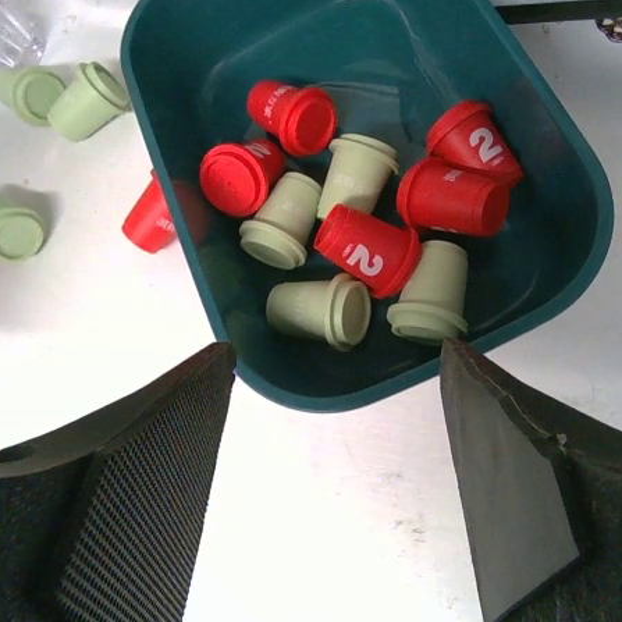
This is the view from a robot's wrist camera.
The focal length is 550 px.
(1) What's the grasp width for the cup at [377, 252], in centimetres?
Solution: Approx. 2.8cm.
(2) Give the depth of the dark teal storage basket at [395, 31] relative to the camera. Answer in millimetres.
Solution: Approx. 309mm.
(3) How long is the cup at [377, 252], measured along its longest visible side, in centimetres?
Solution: Approx. 4.4cm.
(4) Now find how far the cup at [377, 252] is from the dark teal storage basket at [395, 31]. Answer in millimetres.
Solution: Approx. 147mm.
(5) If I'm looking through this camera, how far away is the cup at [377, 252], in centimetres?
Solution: Approx. 24.4cm.
